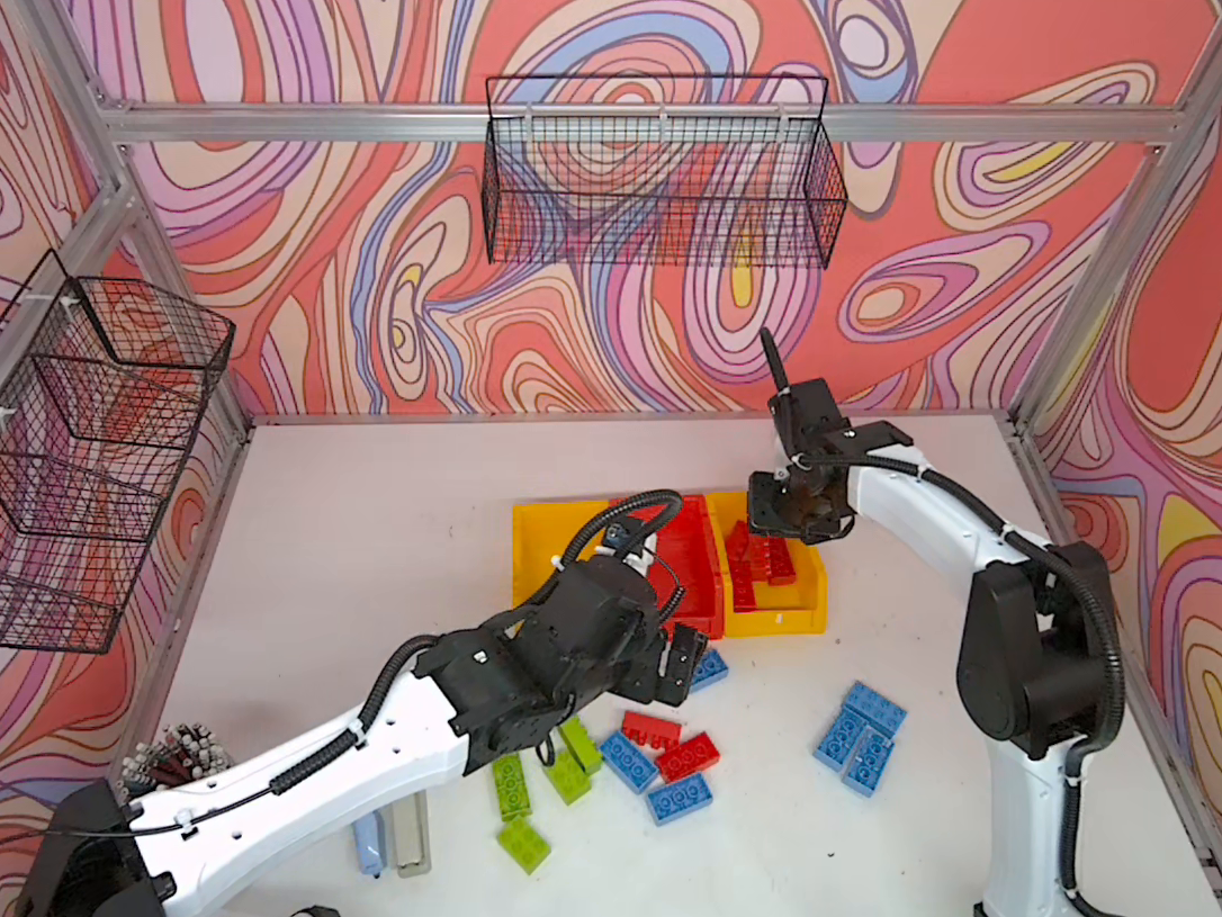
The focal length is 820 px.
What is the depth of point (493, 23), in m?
0.88
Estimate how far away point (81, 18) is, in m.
0.85
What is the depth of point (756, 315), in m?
1.17
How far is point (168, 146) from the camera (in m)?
0.96
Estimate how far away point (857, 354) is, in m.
1.21
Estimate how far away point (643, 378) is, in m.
1.25
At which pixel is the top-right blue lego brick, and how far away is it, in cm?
(866, 707), 92.6 cm
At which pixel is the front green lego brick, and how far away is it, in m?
(530, 850), 0.832 m
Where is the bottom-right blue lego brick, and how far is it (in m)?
(866, 766), 0.883 m
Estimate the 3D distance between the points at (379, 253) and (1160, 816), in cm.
112.3
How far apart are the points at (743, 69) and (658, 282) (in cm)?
28.6
